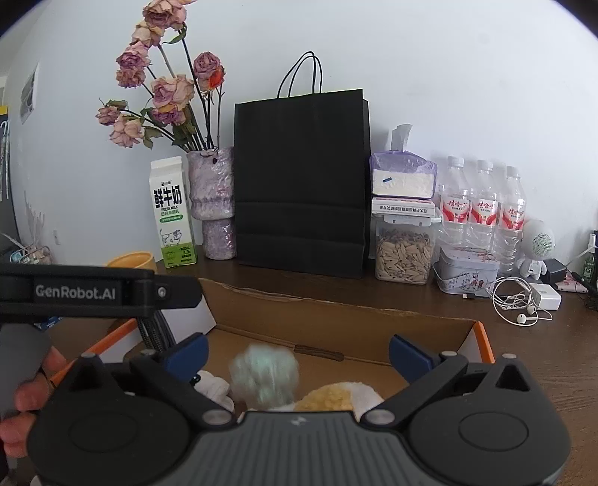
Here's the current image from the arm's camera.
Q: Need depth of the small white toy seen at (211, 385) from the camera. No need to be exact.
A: Roughly 238 mm.
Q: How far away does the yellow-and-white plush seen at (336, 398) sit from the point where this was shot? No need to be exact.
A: Estimated at 128 mm.
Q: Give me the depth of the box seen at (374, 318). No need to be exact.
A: About 266 mm.
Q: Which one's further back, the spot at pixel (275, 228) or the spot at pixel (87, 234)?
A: the spot at pixel (87, 234)
